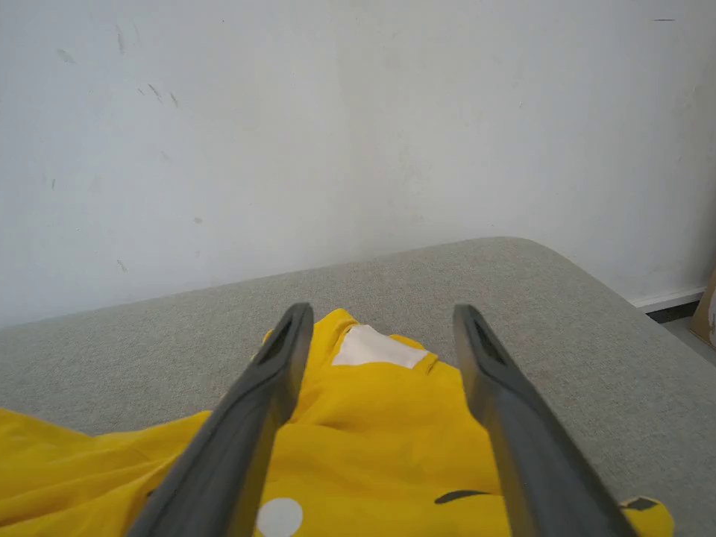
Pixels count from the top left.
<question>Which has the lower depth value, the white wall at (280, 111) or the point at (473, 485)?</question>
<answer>the point at (473, 485)</answer>
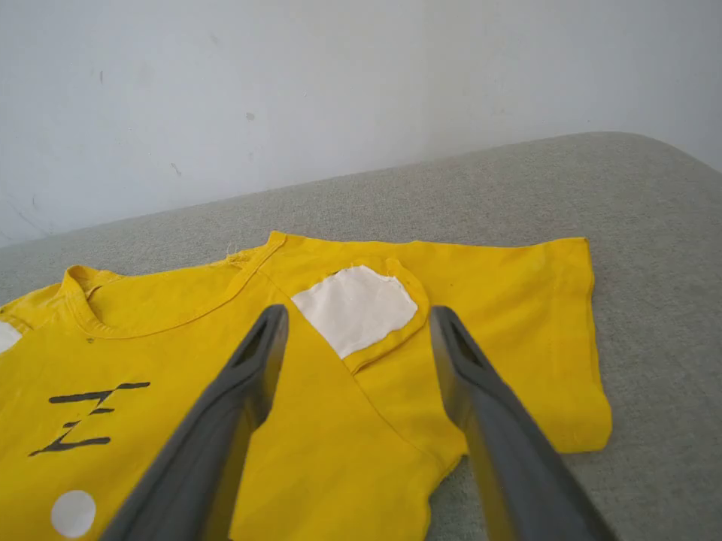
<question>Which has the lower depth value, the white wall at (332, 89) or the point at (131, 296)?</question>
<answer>the point at (131, 296)</answer>
